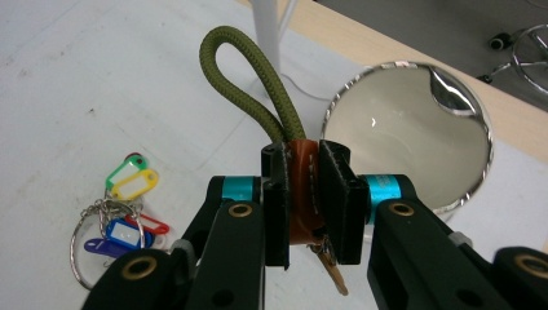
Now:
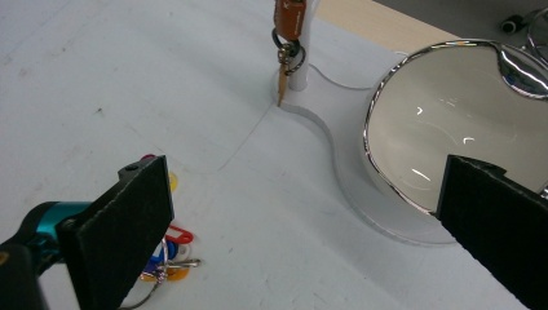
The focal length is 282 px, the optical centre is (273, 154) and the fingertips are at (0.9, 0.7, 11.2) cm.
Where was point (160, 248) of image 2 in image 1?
[138, 238]
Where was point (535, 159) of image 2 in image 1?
[465, 168]
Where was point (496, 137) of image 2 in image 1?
[441, 148]
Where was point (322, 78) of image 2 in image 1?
[295, 88]
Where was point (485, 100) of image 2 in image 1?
[430, 114]
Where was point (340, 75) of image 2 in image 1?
[313, 86]
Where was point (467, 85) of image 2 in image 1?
[415, 101]
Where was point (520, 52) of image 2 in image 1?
[450, 75]
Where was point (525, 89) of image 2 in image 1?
[451, 107]
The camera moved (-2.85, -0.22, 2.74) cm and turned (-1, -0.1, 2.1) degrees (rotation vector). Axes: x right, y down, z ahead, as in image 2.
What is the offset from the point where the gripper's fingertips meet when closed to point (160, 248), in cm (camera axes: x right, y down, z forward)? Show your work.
Match in image 1: (138, 238)
Lens distortion: small
Without the rotation = (138, 238) rotated by (1, 0.1, -2.1) degrees = (142, 237)
Parallax in x = 142 - 160 = -18 px
Pixels from centre = 142 - 273 = -131 px
Depth = (focal length × move right - pixels from centre × move ahead) / parallax = (282 × (-2.85) - (-131) × 2.74) / (-18) = (-803.7 - (-358.94)) / (-18) = -444.76 / (-18) = 24.7 cm
Right of the camera = (x - centre x) × depth / focal length = (160 - 273) × 24.7 / 282 = -9.9 cm
Down from the camera = (y - centre y) × depth / focal length = (248 - 154) × 24.7 / 282 = 8.2 cm
From the fingertips = (right, down, depth) - fingertips = (-9.9, 8.2, 24.7) - (0.9, 0.7, 11.2) = (-10.8, 7.5, 13.5) cm
If I closed now, would that point be between the fingertips? no
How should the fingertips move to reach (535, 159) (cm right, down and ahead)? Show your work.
Match in image 1: (465, 168)
Lens distortion: small
Without the rotation = (465, 168) rotated by (1, 0.1, -2.1) degrees = (466, 156)
Parallax in x = 466 - 535 = -69 px
Pixels from centre = 466 - 273 = 193 px
Depth = (focal length × move right - pixels from centre × move ahead) / parallax = (282 × (-2.85) - 193 × 2.74) / (-69) = (-803.7 - 528.82) / (-69) = -1332.52 / (-69) = 19.3 cm
Right of the camera ≈ 18.1 cm
Down from the camera ≈ 0.3 cm
From the fingertips = (right, down, depth) - fingertips = (18.1, 0.3, 19.3) - (0.9, 0.7, 11.2) = (17.2, -0.4, 8.1) cm
If I closed now, would that point be between the fingertips? no
